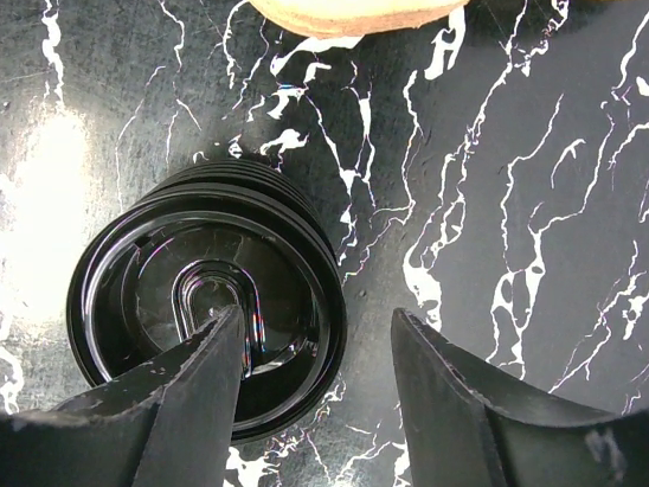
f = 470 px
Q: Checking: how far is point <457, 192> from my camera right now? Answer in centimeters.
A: 24.0
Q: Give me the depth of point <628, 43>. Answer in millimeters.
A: 230
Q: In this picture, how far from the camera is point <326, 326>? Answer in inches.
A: 5.9
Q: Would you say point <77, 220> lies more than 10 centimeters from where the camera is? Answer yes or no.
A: Yes
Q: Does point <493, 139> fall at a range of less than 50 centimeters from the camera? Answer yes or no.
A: Yes
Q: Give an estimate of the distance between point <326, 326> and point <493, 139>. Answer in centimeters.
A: 14.5
